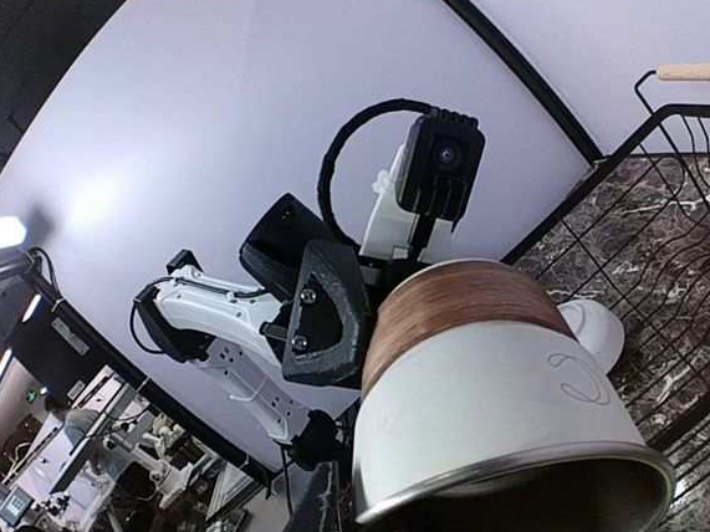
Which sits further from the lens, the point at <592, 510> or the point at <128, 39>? Ranking the point at <128, 39> and the point at <592, 510> by depth, the farther comes out as the point at <128, 39>.
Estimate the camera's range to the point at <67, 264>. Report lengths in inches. The distance between the lens and the point at <67, 264> is 29.8 in.
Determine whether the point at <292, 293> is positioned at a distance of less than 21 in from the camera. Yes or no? yes
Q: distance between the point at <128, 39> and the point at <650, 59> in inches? The segment joining the point at <128, 39> and the point at <650, 59> has a length of 36.4 in.
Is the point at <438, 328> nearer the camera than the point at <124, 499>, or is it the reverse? Between the point at <438, 328> and the point at <124, 499>, the one closer to the camera is the point at <438, 328>.
